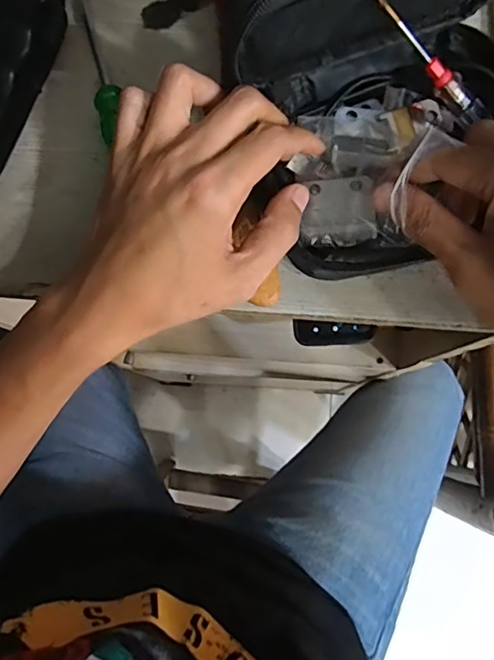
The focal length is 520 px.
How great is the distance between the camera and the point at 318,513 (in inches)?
23.83

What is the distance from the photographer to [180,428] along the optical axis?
1.213 m

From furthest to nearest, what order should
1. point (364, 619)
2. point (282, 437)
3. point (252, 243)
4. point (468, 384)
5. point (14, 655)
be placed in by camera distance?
point (282, 437) → point (468, 384) → point (364, 619) → point (14, 655) → point (252, 243)

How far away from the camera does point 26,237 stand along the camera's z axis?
341mm

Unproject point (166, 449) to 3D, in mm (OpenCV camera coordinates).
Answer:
(-179, 261, 1205)

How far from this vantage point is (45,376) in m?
0.286

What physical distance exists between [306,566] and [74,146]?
474 mm

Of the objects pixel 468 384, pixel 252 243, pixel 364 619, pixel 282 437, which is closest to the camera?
pixel 252 243

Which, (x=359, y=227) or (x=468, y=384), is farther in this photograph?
(x=468, y=384)

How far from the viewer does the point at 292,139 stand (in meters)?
0.270

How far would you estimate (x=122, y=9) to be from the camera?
0.361 m

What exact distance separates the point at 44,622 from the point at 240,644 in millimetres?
151

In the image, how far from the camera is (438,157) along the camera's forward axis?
255 mm

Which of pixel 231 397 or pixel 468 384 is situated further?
pixel 231 397

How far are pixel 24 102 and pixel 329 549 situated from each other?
1.685ft

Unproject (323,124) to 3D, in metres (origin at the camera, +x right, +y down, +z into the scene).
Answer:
(0.049, -0.132, 0.322)

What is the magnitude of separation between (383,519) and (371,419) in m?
0.119

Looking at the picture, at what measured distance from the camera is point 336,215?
308 millimetres

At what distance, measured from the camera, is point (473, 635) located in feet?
2.675

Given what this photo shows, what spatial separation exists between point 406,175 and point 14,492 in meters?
0.583

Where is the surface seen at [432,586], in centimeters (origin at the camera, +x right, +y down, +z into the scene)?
(30.0, 40.8, 89.5)

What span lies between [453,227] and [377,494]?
1.432 ft

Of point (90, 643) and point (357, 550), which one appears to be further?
point (357, 550)
